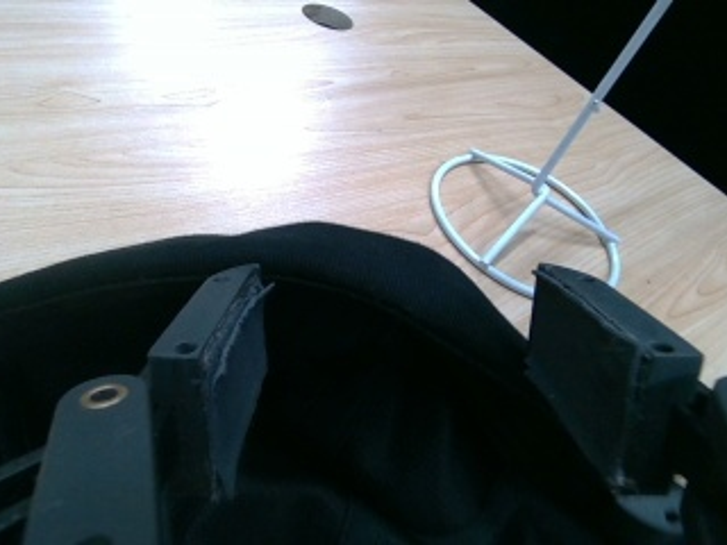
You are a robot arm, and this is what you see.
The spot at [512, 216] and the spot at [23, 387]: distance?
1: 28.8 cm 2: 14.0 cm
1: 28.8 cm
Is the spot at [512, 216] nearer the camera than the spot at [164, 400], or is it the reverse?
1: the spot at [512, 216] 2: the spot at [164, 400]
2: the spot at [164, 400]
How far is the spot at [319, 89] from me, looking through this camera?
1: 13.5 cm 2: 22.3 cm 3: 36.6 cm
3: 36.6 cm
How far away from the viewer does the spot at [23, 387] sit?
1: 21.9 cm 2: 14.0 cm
2: 14.0 cm
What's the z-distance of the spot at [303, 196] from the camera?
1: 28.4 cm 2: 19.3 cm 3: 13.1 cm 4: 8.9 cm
1: 28.4 cm
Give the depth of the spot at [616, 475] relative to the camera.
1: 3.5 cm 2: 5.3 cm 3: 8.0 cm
3: 8.0 cm
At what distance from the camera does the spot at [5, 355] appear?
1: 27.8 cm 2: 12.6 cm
2: 12.6 cm
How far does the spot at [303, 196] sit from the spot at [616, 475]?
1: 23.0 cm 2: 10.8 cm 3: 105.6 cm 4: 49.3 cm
1: 23.0 cm
